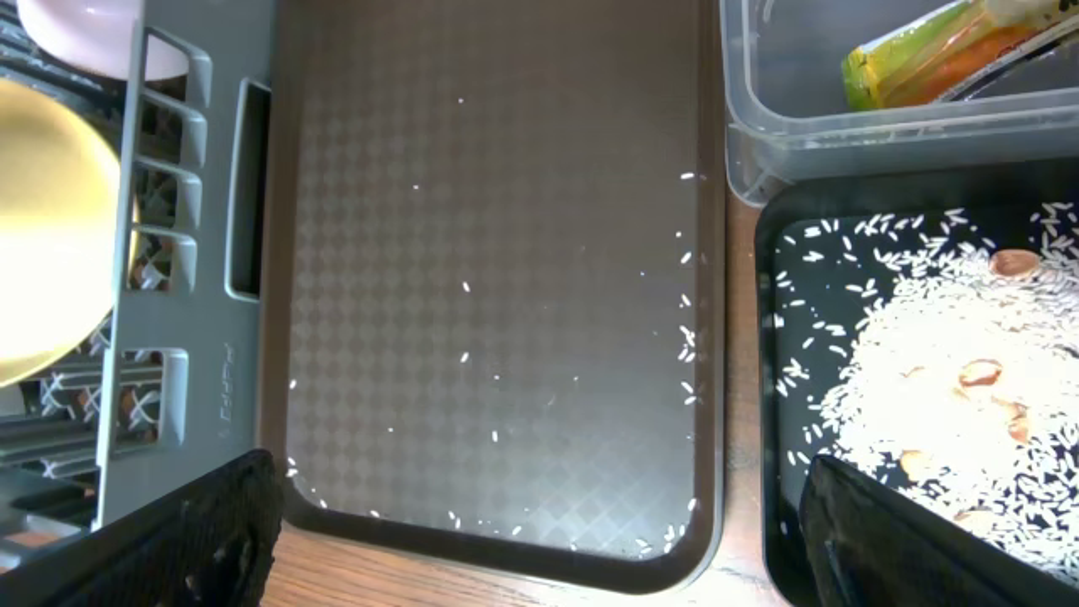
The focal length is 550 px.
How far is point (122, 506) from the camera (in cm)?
30.4
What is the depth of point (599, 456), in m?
0.30
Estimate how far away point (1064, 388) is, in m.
0.23
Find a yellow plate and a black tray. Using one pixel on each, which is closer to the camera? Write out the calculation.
Yellow plate: pixel (58, 159), depth ≈ 32.9 cm
Black tray: pixel (1002, 193), depth ≈ 23.9 cm
Compare the depths: 23.9 < 32.9
Answer: black tray
